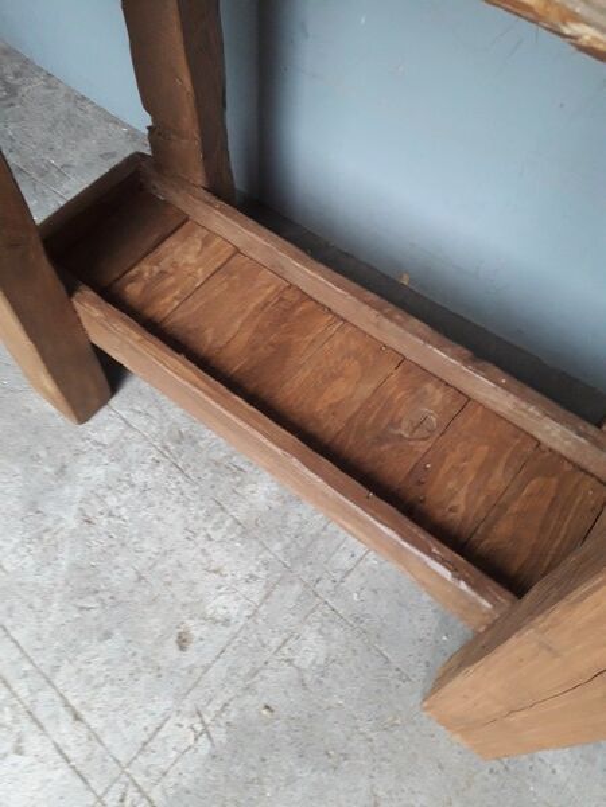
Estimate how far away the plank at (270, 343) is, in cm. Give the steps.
Edge pixels: (316, 302), (236, 383)
Actual size ≈ 18.5 cm
Size in pixels = √((316 - 236)² + (383 - 302)²) = 114 px
Focal length ≈ 630 px
Distance from the camera = focal length · actual size / size in pixels = 630 · 18.5 / 114 = 102.2 cm
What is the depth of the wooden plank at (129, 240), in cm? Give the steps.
Edge pixels: (74, 277), (162, 201)
Actual size ≈ 20.9 cm
Size in pixels = √((162 - 74)² + (277 - 201)²) = 116 px
Distance from the camera = focal length · actual size / size in pixels = 630 · 20.9 / 116 = 113.5 cm
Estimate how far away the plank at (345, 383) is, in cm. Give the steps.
Edge pixels: (372, 339), (295, 427)
Actual size ≈ 18.4 cm
Size in pixels = √((372 - 295)² + (427 - 339)²) = 117 px
Distance from the camera = focal length · actual size / size in pixels = 630 · 18.4 / 117 = 99.1 cm
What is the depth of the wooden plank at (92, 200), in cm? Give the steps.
Edge pixels: (41, 240), (149, 155)
Actual size ≈ 24.5 cm
Size in pixels = √((149 - 41)² + (240 - 155)²) = 137 px
Distance from the camera = focal length · actual size / size in pixels = 630 · 24.5 / 137 = 112.7 cm
